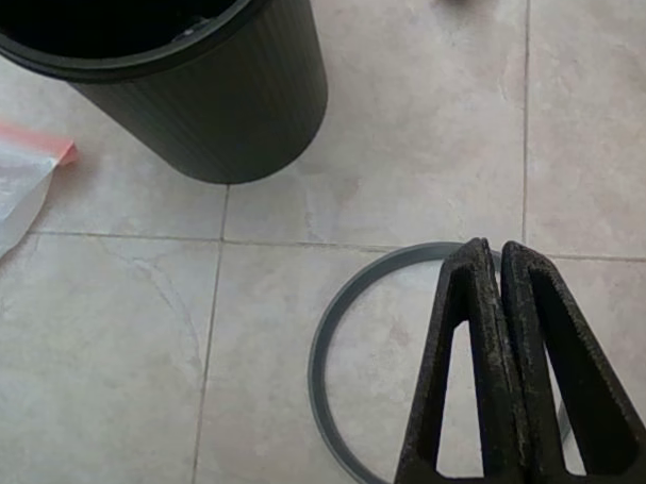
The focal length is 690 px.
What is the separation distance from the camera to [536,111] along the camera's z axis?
2.284 ft

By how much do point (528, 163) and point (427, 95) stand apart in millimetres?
128

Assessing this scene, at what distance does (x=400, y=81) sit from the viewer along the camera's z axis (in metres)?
0.73

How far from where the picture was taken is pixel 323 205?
28.11 inches

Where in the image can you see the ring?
[319, 373]

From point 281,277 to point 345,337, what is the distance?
0.294 ft

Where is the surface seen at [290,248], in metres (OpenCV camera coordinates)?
(-0.032, 0.007, 0.706)

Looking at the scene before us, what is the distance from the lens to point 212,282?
709 millimetres

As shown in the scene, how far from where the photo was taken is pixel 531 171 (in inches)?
26.84

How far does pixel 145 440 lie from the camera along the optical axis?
673 millimetres

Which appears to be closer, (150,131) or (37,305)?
(150,131)

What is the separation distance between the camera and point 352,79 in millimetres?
742

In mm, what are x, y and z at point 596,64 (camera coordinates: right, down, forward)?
(286, -188, 698)

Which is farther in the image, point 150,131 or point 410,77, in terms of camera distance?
point 410,77

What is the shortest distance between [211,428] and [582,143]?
464 millimetres

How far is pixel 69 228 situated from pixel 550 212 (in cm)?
48.8

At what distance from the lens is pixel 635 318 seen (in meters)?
0.63
